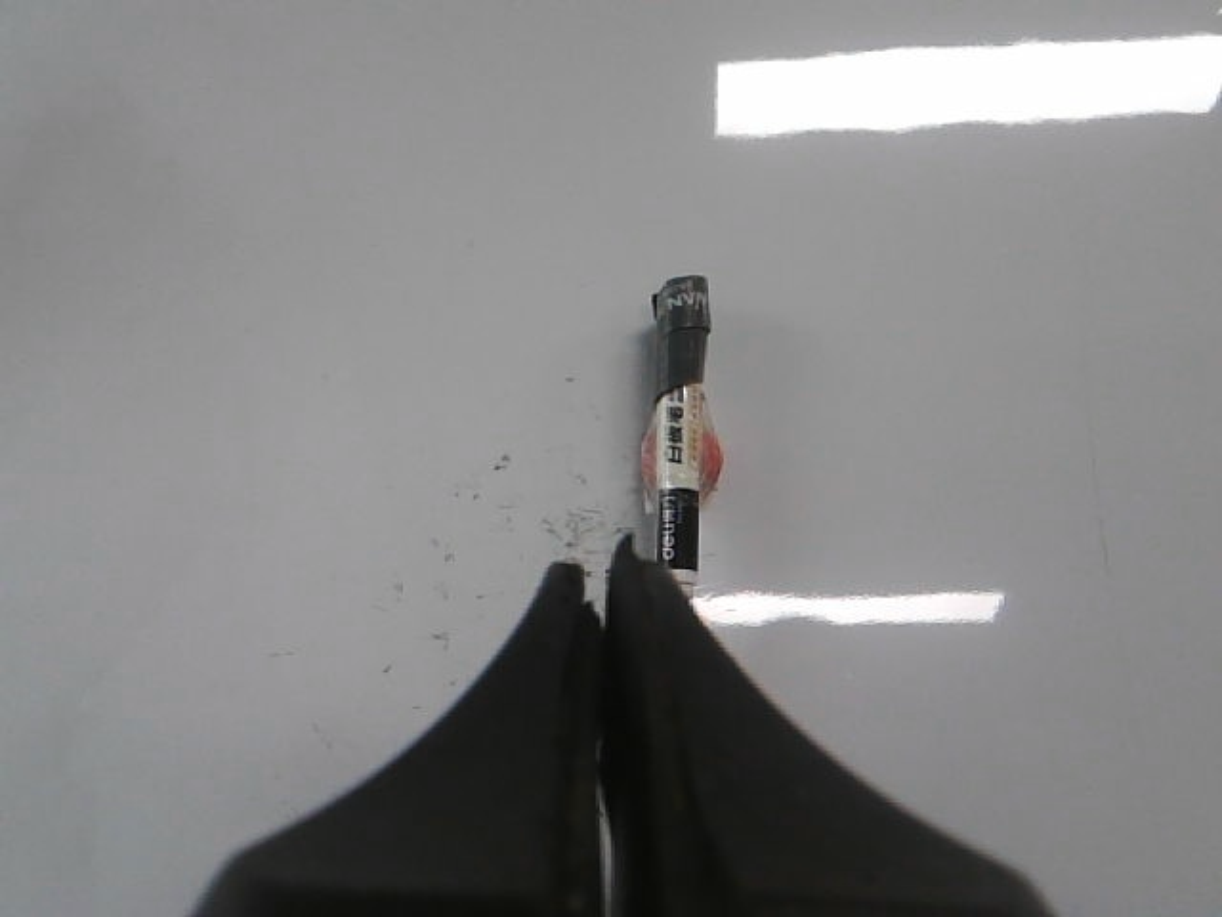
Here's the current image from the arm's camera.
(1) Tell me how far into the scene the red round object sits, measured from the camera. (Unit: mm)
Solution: Roughly 339 mm.
